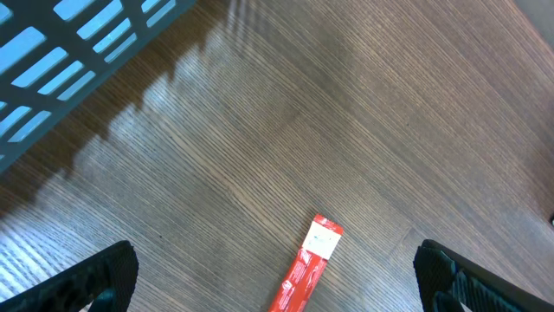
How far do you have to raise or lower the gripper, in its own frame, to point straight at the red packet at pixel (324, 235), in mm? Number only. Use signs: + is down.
106
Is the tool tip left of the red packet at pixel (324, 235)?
yep
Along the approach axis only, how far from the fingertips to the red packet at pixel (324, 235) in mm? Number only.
130
